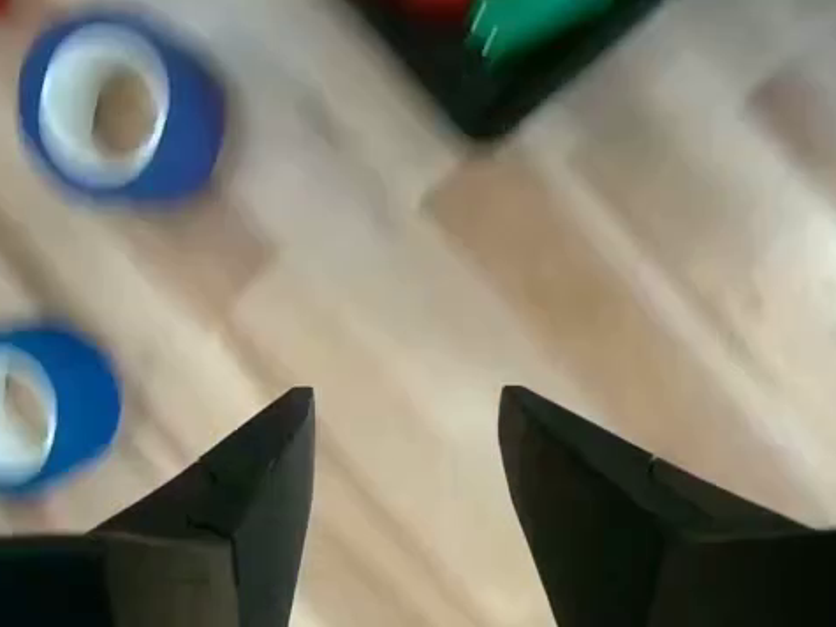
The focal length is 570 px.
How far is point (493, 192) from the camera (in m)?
0.184
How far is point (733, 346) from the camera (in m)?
0.178
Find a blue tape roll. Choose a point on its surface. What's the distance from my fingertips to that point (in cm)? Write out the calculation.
Where the fingertips would meet: pixel (416, 409), depth ≈ 10.9 cm
Blue tape roll: pixel (11, 460), depth ≈ 20.5 cm
Forward = object depth - fingertip depth = 20.5 - 10.9 = 9.6 cm
Right of the fingertips ≈ -13.7 cm
Down from the fingertips ≈ 3.5 cm
Distance = sqrt(forward^2 + right^2 + down^2) = sqrt(9.6^2 + (-13.7)^2 + 3.5^2) = 17.1 cm
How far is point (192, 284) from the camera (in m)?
0.205
